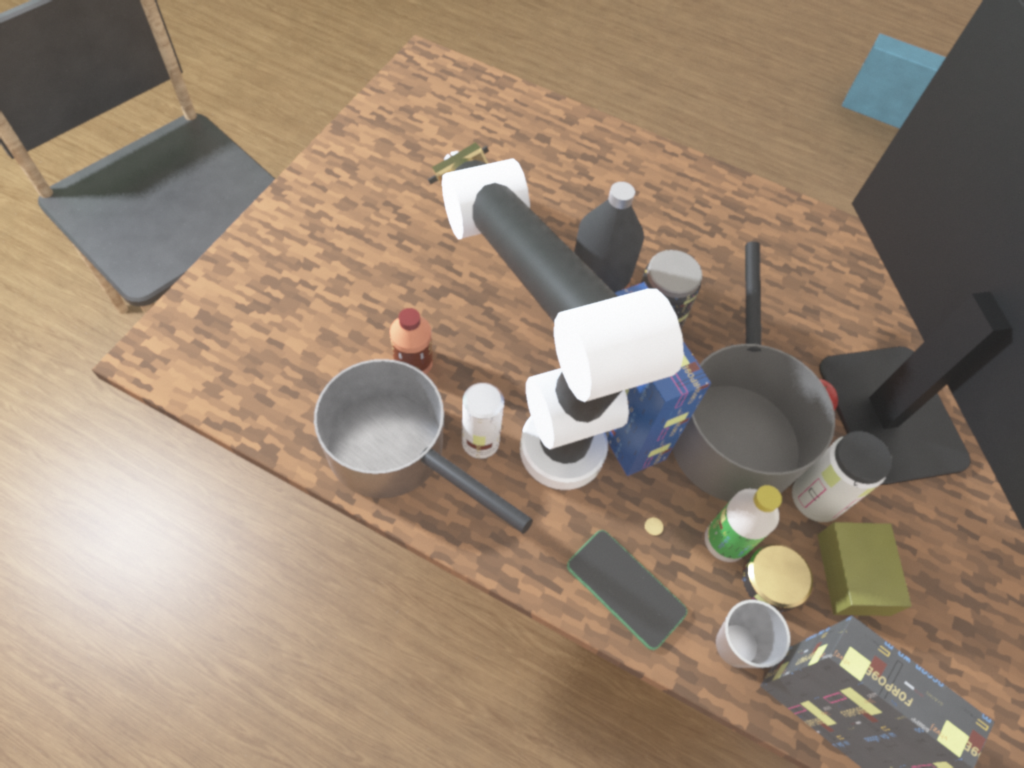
The jar located at 842,476 lies at roughly 96.9 centimetres from the camera.
The depth of the monitor located at 951,266 is 100.5 centimetres.
For the jar located at 842,476, the width is 7.0 centimetres.
The distance from the camera to the cup located at 753,636 is 99.3 centimetres.
